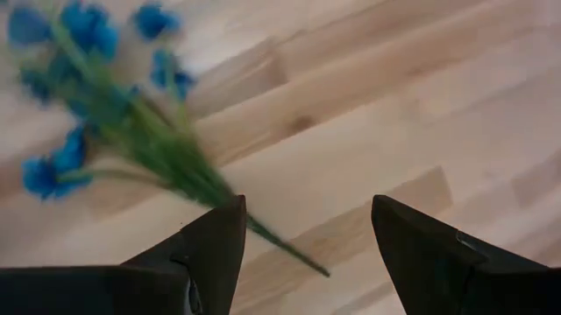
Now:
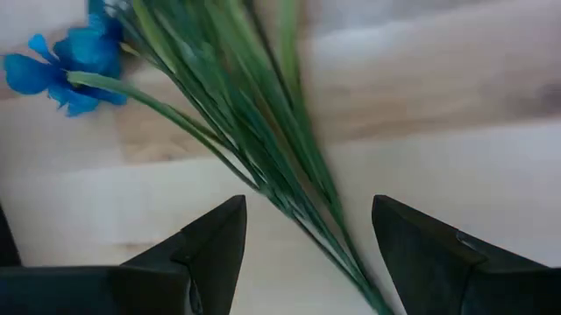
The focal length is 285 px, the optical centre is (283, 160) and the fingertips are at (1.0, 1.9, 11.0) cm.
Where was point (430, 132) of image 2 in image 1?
[257, 150]
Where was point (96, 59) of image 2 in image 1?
[73, 162]
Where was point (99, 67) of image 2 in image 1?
[73, 166]
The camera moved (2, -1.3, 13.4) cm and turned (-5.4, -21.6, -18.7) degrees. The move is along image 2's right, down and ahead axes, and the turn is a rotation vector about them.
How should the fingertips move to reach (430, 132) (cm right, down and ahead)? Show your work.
Match in image 1: (257, 150)
Lens distortion: small
Corrected for the turn = (257, 150) rotated by (5.4, 21.6, 18.7) degrees = (375, 132)
Shift in x = 375 - 430 = -55 px
Pixels from centre = 375 - 283 = 92 px
Depth = (focal length * move right - pixels from centre * move ahead) / shift = (285 * 2 - 92 * 13.4) / (-55) = (570 - 1232.8) / (-55) = -662.8 / (-55) = 12.1 cm
Right of the camera = (x - centre x) * depth / focal length = (430 - 283) * 12.1 / 285 = 6.2 cm
Down from the camera = (y - centre y) * depth / focal length = (132 - 160) * 12.1 / 285 = -1.2 cm
From the fingertips = (right, down, depth) - fingertips = (6.2, -1.2, 12.1) - (1.0, 1.9, 11.0) = (5.2, -3.1, 1.1) cm
Would closing now pinch that exact spot? no
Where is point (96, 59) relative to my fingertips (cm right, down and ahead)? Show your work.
Match in image 1: (73, 162)
Lens distortion: small
Corrected for the turn = (73, 162) rotated by (5.4, 21.6, 18.7) degrees = (217, 96)
Shift in x = 217 - 96 = 121 px
Pixels from centre = 217 - 283 = -66 px
Depth = (focal length * move right - pixels from centre * move ahead) / shift = (285 * 2 - (-66) * 13.4) / 121 = (570 - (-884.4)) / 121 = 1454.4 / 121 = 12.0 cm
Right of the camera = (x - centre x) * depth / focal length = (96 - 283) * 12.0 / 285 = -7.9 cm
Down from the camera = (y - centre y) * depth / focal length = (59 - 160) * 12.0 / 285 = -4.3 cm
From the fingertips = (right, down, depth) - fingertips = (-7.9, -4.3, 12.0) - (1.0, 1.9, 11.0) = (-8.9, -6.2, 1.0) cm
Would closing now pinch that exact spot? no
